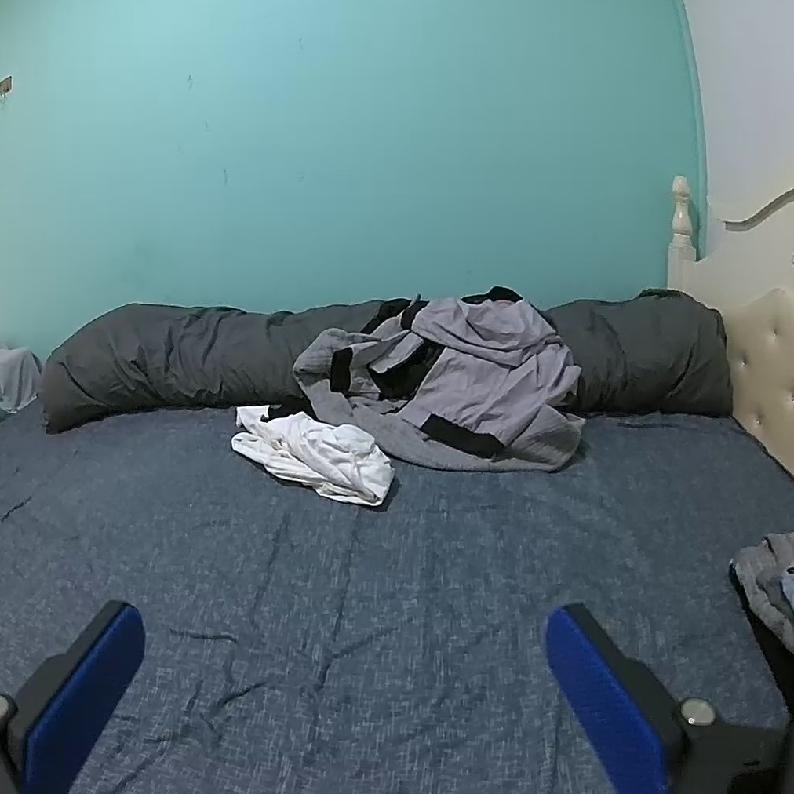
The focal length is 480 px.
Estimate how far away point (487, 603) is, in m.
0.569
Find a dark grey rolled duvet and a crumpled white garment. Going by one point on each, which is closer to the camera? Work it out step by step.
Dark grey rolled duvet: at (191, 358), depth ~ 109.9 cm
Crumpled white garment: at (320, 453), depth ~ 79.5 cm
Compare the depths: 79.5 < 109.9
Closer to the camera: crumpled white garment
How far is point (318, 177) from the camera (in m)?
1.144
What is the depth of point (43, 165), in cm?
115.9
